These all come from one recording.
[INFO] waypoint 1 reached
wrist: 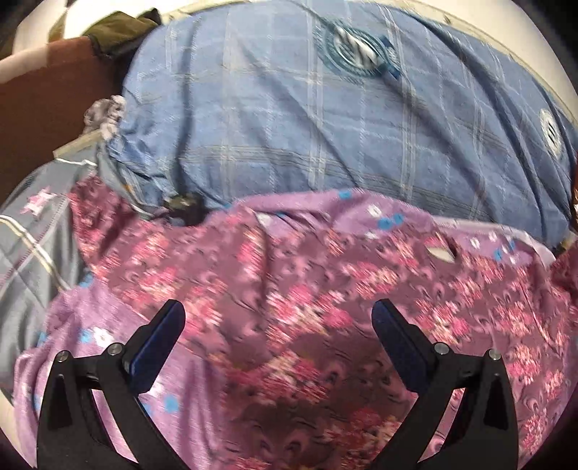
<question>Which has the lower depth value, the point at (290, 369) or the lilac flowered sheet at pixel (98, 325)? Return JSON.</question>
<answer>{"answer": "point at (290, 369)"}</answer>
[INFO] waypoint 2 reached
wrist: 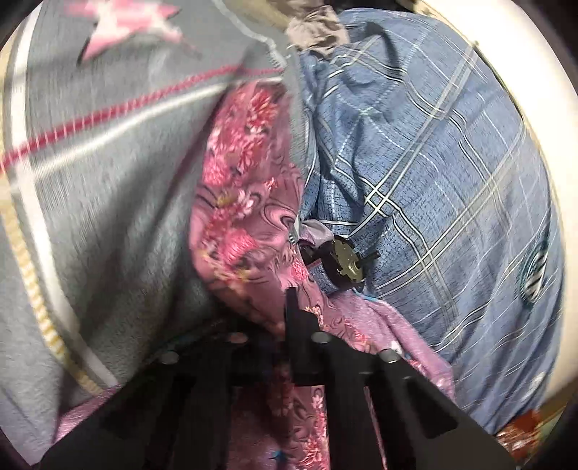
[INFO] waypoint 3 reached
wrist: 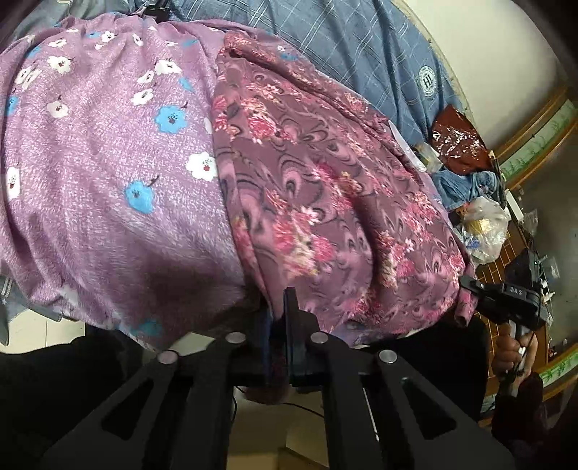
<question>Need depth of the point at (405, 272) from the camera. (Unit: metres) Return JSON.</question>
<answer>{"answer_m": 0.208}</answer>
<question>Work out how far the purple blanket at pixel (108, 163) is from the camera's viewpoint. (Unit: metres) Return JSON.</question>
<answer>{"answer_m": 0.099}</answer>
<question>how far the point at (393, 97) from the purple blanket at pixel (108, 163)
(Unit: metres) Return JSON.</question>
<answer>{"answer_m": 0.768}</answer>
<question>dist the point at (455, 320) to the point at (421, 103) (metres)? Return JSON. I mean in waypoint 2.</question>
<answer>{"answer_m": 0.291}</answer>
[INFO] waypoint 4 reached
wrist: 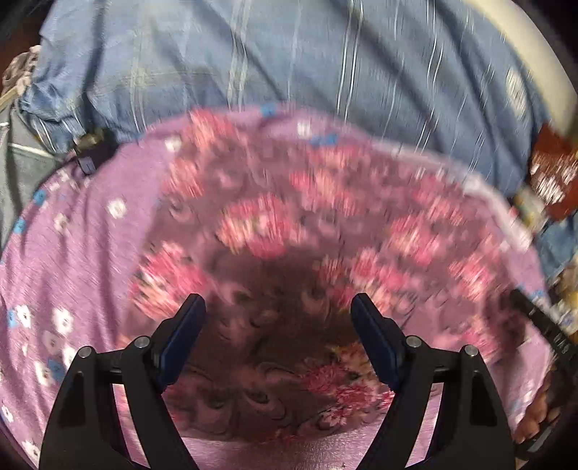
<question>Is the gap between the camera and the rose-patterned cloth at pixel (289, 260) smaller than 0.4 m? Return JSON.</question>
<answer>{"answer": true}</answer>
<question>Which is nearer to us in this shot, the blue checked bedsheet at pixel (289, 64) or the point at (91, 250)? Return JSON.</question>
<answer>{"answer": "point at (91, 250)"}</answer>
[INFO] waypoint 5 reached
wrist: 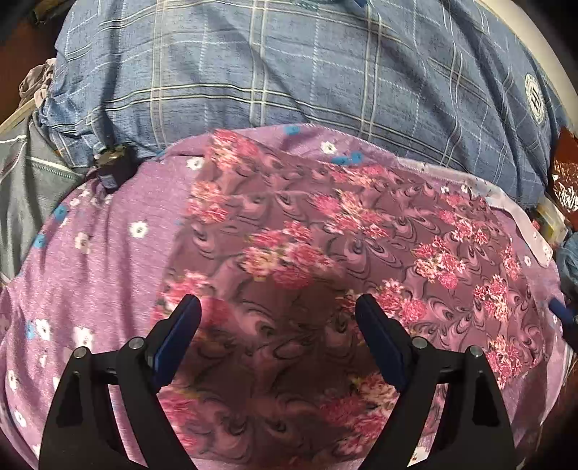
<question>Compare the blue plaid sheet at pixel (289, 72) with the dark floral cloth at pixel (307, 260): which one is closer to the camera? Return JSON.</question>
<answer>{"answer": "dark floral cloth"}</answer>
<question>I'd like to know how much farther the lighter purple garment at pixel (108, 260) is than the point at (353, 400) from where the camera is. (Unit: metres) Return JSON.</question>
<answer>{"answer_m": 0.056}</answer>
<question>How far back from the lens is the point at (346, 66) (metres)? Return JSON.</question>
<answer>{"answer_m": 0.212}</answer>
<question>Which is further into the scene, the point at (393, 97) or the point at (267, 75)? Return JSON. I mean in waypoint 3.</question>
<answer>{"answer": "point at (393, 97)"}</answer>
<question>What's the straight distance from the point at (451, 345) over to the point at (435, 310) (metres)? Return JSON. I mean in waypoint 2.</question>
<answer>{"answer_m": 0.086}</answer>
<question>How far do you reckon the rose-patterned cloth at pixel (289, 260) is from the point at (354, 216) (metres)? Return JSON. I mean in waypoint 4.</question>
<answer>{"answer_m": 0.084}</answer>
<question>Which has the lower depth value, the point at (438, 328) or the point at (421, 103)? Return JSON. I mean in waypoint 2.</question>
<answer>{"answer": "point at (421, 103)"}</answer>
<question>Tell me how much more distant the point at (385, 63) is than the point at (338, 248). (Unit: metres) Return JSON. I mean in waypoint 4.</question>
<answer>{"answer_m": 0.043}</answer>
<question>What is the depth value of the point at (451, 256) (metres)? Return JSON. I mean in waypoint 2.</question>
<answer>{"answer_m": 0.217}</answer>
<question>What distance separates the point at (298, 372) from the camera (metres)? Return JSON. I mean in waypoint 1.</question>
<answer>{"answer_m": 0.153}</answer>
